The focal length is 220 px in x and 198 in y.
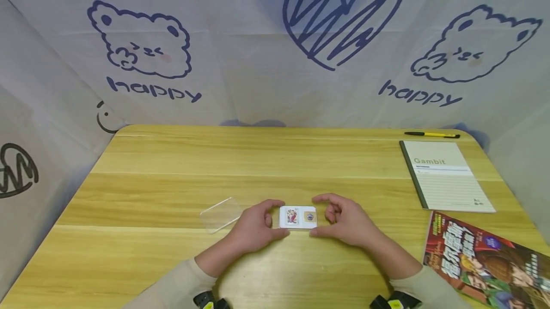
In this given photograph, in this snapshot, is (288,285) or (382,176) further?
(382,176)

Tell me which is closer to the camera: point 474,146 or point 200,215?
point 200,215

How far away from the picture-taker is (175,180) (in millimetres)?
516

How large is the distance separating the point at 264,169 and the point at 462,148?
0.523 m

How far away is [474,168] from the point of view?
0.531 meters

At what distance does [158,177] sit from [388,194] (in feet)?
1.786

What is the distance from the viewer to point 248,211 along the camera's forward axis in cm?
40.8

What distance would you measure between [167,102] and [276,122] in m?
0.289

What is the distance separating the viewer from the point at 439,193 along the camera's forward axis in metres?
0.490

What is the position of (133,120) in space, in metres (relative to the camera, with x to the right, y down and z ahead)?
(-0.411, -0.107, 0.618)

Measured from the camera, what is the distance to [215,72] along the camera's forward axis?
468 mm

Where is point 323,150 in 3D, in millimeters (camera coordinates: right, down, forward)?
(127, -14, 583)

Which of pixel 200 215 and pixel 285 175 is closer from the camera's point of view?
pixel 200 215

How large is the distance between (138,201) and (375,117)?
635 mm

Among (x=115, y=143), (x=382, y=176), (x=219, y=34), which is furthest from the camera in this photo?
(x=115, y=143)

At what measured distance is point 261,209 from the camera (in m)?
0.414

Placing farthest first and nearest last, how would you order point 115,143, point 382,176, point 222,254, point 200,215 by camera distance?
point 115,143 > point 382,176 > point 200,215 > point 222,254

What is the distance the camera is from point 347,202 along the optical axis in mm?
415

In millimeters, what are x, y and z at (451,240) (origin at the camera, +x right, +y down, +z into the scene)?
(342, 186, 422)

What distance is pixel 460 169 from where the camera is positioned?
52.6cm

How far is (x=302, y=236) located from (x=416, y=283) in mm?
197

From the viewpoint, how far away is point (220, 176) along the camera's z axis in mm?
524

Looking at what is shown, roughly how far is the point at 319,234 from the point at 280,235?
76 millimetres
